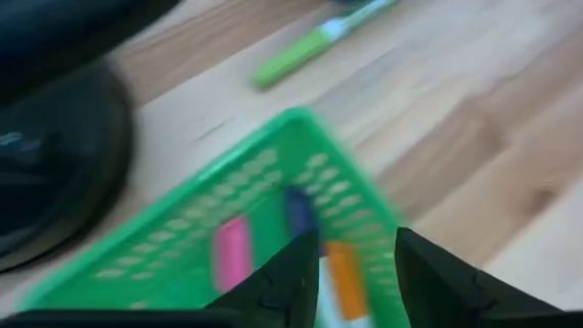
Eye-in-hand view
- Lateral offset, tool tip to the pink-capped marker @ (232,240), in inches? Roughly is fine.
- Probably 2 in left.
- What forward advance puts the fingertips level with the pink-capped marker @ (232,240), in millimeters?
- That'd be 42 mm.
